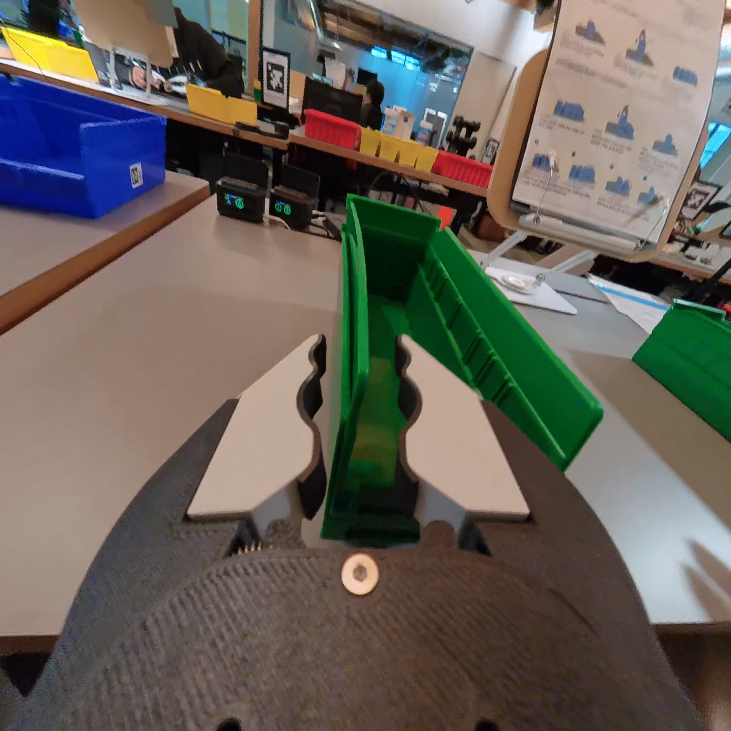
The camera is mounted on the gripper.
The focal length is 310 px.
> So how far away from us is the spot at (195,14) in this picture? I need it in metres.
4.3 m
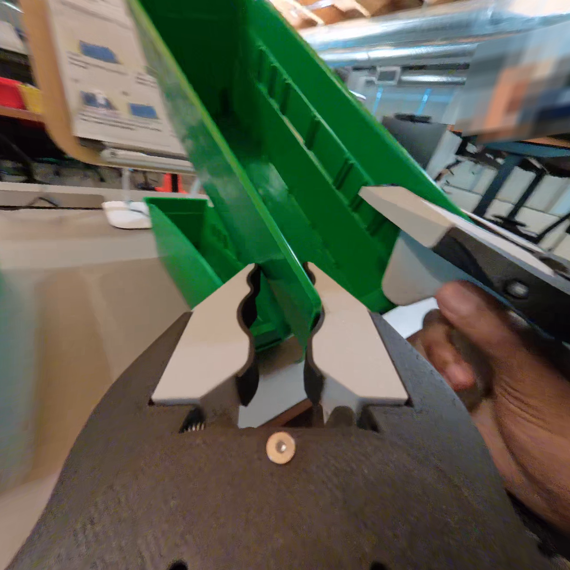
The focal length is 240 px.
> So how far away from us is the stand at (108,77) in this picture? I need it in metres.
0.4 m
